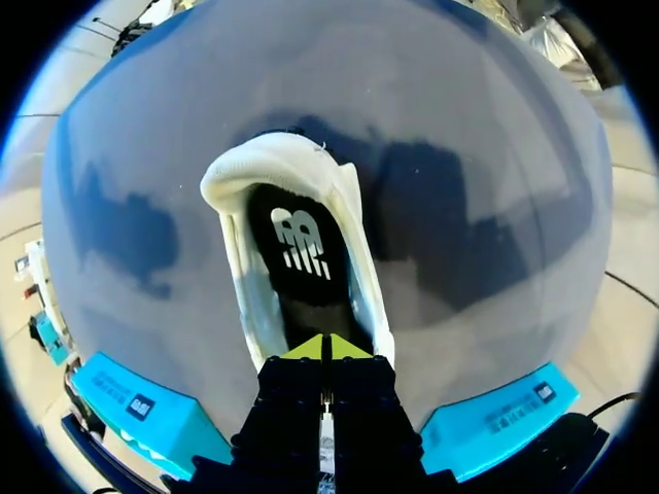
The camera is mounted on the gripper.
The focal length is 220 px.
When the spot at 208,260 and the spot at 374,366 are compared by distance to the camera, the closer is the spot at 374,366.
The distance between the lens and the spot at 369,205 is 0.182m.
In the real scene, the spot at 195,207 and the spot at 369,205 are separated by 0.167m, point to point.
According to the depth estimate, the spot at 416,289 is 0.202m from the camera.
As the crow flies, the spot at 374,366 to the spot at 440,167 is 0.178m.
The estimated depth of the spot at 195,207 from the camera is 0.184m.
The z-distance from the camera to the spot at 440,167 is 0.171m.
